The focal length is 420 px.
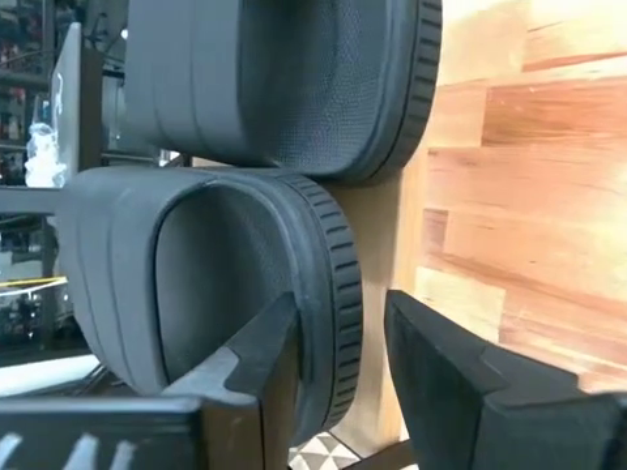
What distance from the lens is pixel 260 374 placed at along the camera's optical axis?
0.208 feet

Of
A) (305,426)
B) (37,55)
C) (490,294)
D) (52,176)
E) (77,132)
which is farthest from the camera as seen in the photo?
(37,55)

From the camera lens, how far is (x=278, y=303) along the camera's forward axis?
0.10m

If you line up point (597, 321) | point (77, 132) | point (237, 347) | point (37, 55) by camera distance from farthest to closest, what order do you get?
point (37, 55) → point (77, 132) → point (597, 321) → point (237, 347)

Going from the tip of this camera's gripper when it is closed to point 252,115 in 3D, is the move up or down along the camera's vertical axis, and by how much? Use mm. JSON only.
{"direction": "up", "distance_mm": 59}

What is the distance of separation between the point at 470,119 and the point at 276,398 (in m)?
0.27

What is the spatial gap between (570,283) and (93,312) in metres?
0.24

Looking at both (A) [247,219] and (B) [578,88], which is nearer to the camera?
(A) [247,219]

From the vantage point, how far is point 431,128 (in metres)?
0.32

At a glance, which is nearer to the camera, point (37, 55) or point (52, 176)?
point (52, 176)

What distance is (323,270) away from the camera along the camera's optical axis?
0.10 metres

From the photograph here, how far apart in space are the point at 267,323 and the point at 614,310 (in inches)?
8.53

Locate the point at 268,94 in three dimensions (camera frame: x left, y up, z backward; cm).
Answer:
(1.5, 4.7, -14.2)

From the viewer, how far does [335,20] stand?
127 mm

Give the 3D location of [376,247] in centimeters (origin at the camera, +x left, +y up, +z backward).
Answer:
(-2.3, -0.4, -15.4)

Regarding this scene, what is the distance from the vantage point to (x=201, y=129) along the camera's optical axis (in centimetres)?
15.1

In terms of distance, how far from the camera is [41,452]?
35mm

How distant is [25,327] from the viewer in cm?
344.2

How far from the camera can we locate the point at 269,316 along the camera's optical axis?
87 mm

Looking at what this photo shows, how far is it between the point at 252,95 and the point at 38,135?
1322 mm

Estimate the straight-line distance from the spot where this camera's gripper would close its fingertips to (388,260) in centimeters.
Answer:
4.7

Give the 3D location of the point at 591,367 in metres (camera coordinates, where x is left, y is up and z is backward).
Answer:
(-0.150, -0.072, -0.230)

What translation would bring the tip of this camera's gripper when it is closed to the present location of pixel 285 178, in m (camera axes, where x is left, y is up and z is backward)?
(0.017, 0.035, -0.010)

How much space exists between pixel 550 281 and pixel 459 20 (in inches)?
7.37

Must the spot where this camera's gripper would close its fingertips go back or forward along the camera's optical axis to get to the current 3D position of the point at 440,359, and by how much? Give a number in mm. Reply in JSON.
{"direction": "back", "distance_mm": 37}

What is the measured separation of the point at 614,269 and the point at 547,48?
0.13 m

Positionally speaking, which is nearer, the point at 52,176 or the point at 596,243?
the point at 596,243
